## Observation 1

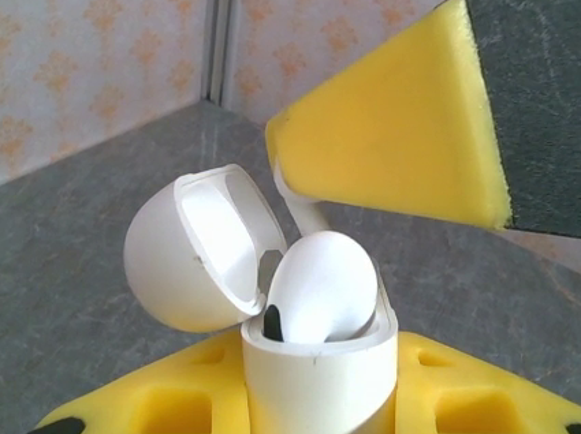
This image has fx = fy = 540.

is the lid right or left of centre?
Left.
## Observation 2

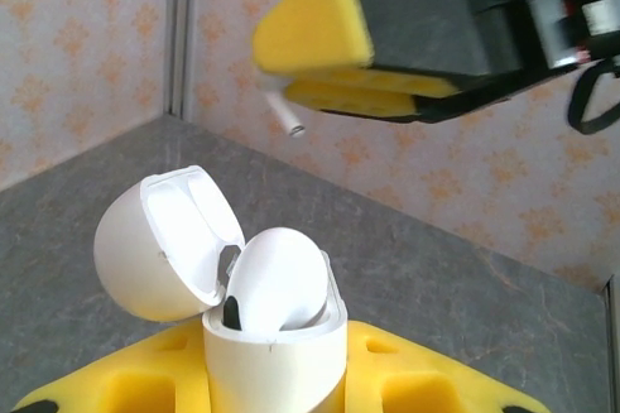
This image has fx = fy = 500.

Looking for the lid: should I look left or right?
Left.
